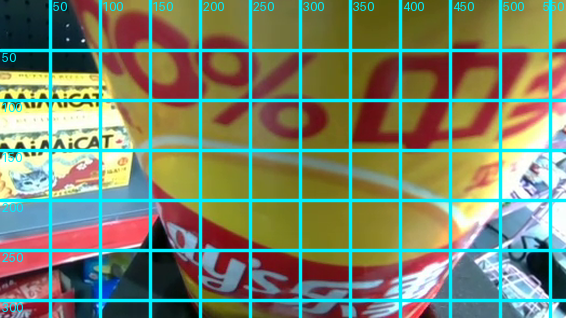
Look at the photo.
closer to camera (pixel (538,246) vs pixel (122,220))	Pixel (122,220).
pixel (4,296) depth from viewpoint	0.58 m.
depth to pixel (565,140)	1.35 m.
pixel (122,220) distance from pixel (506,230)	1.80 m.
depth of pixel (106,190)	0.46 m.
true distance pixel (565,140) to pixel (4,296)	1.71 m.
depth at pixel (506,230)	1.72 m.
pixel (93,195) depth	0.44 m.
